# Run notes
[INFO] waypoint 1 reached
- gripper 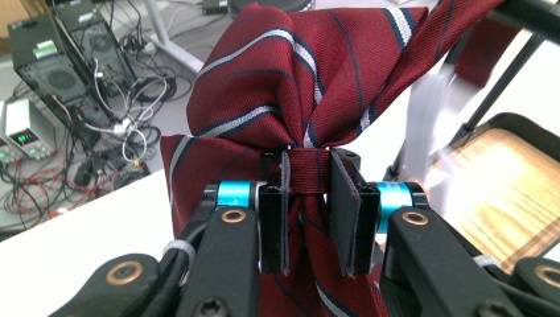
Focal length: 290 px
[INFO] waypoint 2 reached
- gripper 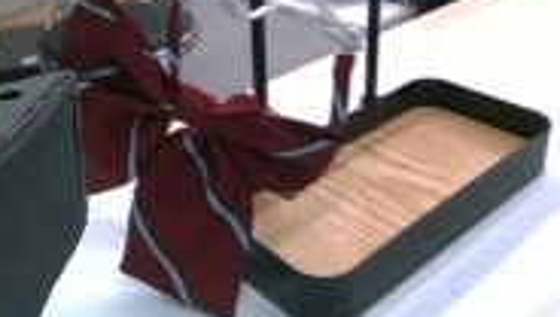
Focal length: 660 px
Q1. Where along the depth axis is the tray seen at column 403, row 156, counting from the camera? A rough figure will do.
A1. It's roughly 399 mm from the lens.

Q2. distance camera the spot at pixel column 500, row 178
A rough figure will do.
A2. The camera is 357 mm from the spot at pixel column 500, row 178.

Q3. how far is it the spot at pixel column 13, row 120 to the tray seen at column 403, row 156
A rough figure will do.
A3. They're about 335 mm apart.

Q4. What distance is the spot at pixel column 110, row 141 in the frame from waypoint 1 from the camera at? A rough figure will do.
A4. Its depth is about 1173 mm.

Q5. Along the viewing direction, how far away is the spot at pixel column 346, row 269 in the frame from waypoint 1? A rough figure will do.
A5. The camera is 79 mm from the spot at pixel column 346, row 269 in the frame from waypoint 1.

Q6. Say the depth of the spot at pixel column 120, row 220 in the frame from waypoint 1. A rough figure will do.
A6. 264 mm or so.

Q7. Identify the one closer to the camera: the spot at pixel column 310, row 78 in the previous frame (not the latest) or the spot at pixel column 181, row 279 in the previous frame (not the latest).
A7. Pretty sure it's the spot at pixel column 181, row 279 in the previous frame (not the latest).

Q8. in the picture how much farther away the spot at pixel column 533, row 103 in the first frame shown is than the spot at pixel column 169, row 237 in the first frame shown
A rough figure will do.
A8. 71 mm more distance.

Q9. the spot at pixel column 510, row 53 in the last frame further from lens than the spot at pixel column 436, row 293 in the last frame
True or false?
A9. true

